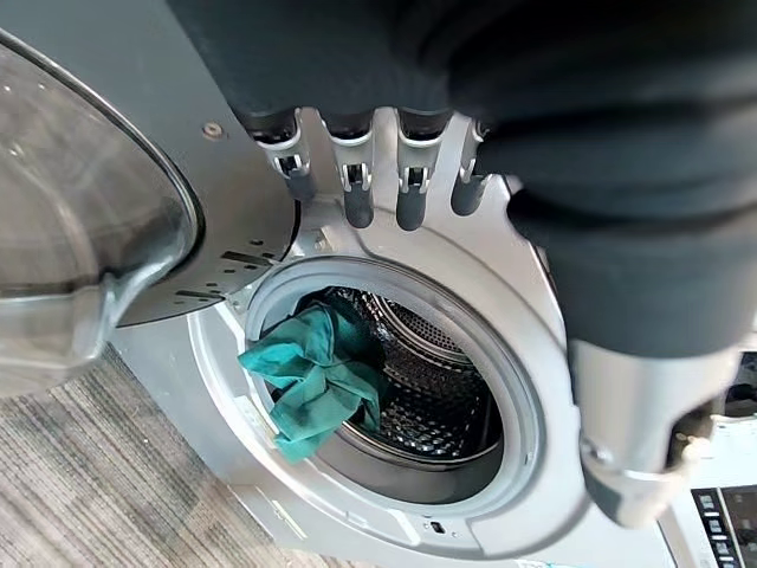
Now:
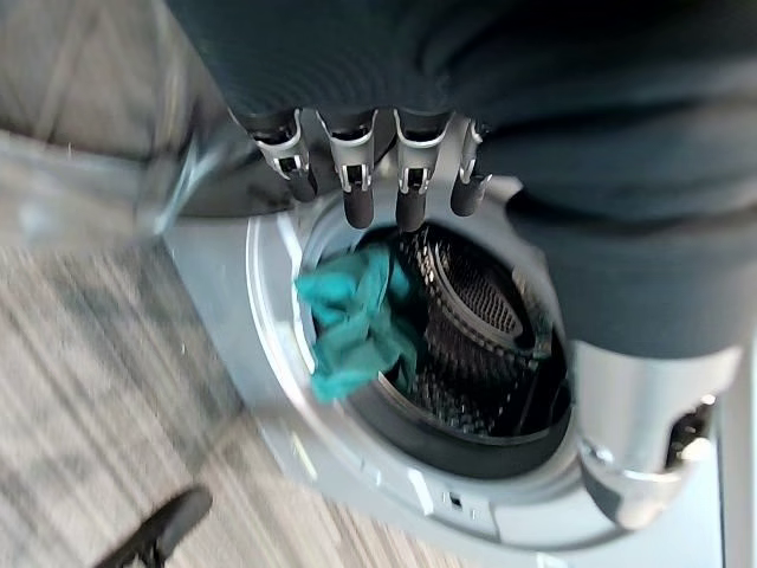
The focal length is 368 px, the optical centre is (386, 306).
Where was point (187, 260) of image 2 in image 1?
[134, 353]
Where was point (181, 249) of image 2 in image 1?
[128, 346]
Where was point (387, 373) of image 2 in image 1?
[351, 418]
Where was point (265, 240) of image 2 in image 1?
[207, 326]
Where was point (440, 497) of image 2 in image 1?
[423, 526]
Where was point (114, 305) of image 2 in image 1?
[66, 415]
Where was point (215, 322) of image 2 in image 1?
[174, 407]
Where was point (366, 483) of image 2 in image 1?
[354, 530]
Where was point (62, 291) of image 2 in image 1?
[9, 413]
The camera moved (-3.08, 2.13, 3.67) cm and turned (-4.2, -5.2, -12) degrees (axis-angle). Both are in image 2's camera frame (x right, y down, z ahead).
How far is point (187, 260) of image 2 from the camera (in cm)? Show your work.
Match in image 1: (134, 353)
Lens distortion: small
With the camera's turn undone = (134, 353) rotated by (4.2, 5.2, 12) degrees = (179, 277)
Shift in y = 277 - 260 = 17 px
Pixels from centre = 277 - 306 = -29 px
Depth = (focal length * move down - pixels from centre * move ahead) / shift = (368 * 2.13 - (-29) * 3.67) / 17 = (783.84 - (-106.43)) / 17 = 890.27 / 17 = 52.4 cm
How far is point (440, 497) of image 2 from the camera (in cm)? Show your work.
Match in image 1: (423, 526)
Lens distortion: small
With the camera's turn undone = (423, 526) rotated by (4.2, 5.2, 12) degrees = (412, 499)
Shift in x = 412 - 440 = -28 px
Pixels from centre = 412 - 386 = 26 px
Depth = (focal length * move right - pixels from centre * move ahead) / shift = (368 * (-3.08) - 26 * 3.67) / (-28) = (-1133.44 - 95.42) / (-28) = -1228.86 / (-28) = 43.9 cm
